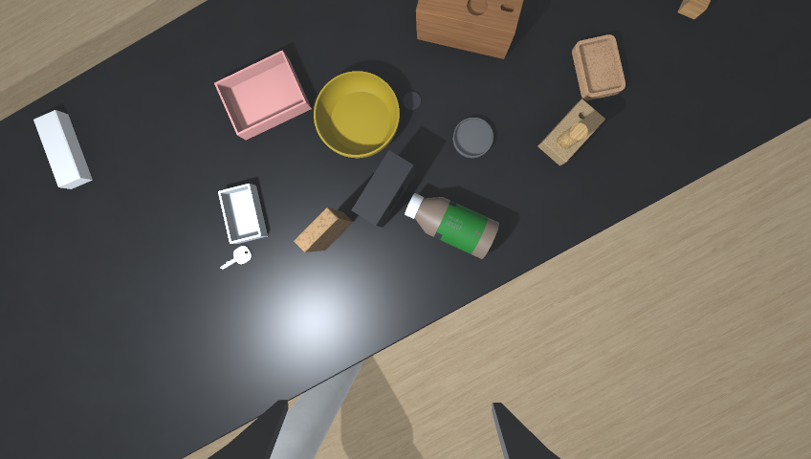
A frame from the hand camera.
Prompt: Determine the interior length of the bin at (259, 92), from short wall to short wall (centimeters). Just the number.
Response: 9

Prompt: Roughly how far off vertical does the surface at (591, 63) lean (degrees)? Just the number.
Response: 90

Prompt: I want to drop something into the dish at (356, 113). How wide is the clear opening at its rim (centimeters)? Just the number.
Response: 10

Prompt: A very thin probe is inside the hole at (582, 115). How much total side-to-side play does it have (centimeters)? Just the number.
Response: 1

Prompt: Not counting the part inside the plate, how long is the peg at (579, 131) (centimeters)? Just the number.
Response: 5

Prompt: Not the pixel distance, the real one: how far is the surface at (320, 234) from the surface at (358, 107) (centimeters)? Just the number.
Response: 19

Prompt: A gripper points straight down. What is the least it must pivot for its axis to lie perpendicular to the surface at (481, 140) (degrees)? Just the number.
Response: 0

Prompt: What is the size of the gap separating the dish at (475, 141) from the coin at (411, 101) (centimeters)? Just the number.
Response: 6

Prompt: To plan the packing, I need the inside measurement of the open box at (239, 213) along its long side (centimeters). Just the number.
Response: 6

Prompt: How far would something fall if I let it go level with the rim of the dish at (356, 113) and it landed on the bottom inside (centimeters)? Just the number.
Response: 3

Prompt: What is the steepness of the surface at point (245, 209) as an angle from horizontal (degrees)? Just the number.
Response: 0

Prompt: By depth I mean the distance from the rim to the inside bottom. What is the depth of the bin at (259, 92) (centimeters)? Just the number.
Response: 2

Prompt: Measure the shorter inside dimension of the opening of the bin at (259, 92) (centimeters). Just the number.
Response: 7

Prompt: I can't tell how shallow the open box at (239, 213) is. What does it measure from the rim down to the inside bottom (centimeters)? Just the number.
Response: 2

